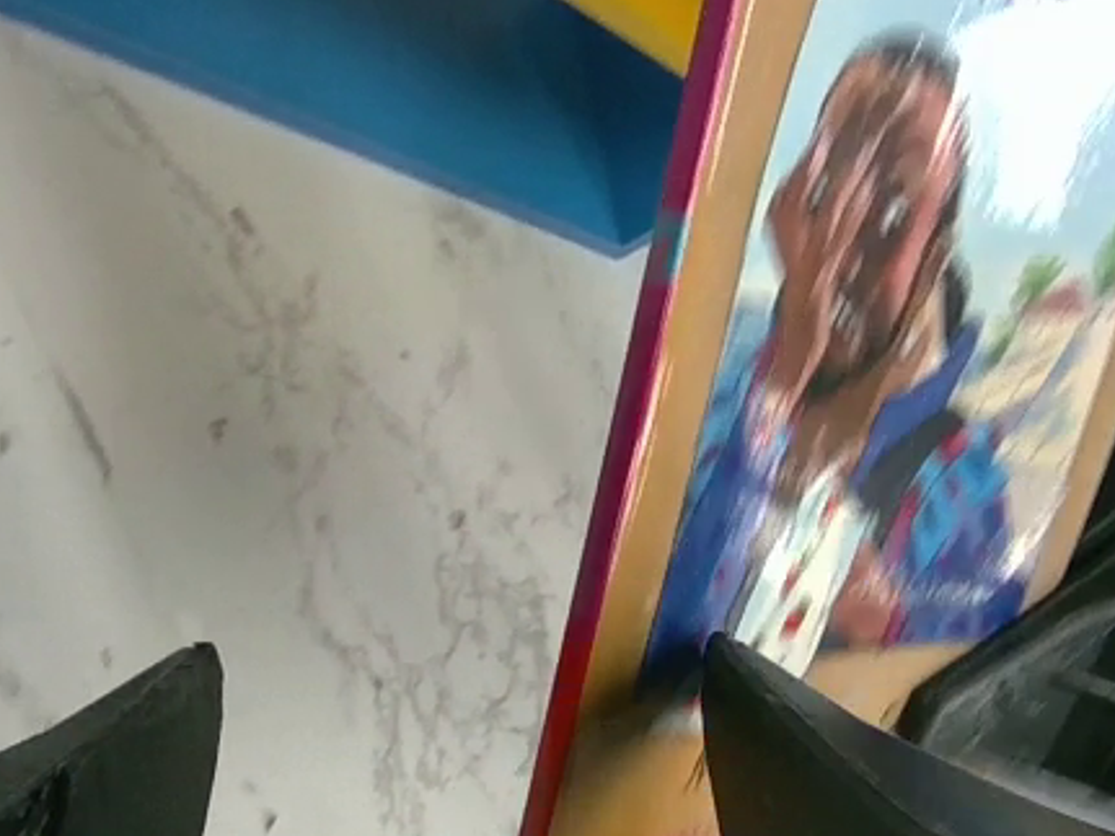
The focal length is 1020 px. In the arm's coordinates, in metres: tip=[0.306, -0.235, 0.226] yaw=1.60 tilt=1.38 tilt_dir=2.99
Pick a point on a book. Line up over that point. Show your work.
Book: pixel (953, 122)
Where the gripper would land: (458, 669)
Error right in the picture ≈ 0.026 m
Error up in the picture ≈ 0.067 m
Picture right, in the arm's axes = (cos(yaw), sin(yaw)) = (cos(1.60), sin(1.60)) = (-0.029, 1.000)
Picture up, in the arm's axes = (-sin(yaw), cos(yaw)) = (-1.000, -0.029)
Move = error right * picture right + error up * picture up = 0.026 * (-0.029, 1.000) + 0.067 * (-1.000, -0.029) = (-0.068, 0.024) m
Goal = tip + move = (0.306, -0.235) + (-0.068, 0.024) = (0.238, -0.211) m
Distance to move = sqrt((-0.068)^2 + 0.024^2) = 0.072 m
Lined up before moving (within 0.02 m)? 0.072 >= 0.02, so no
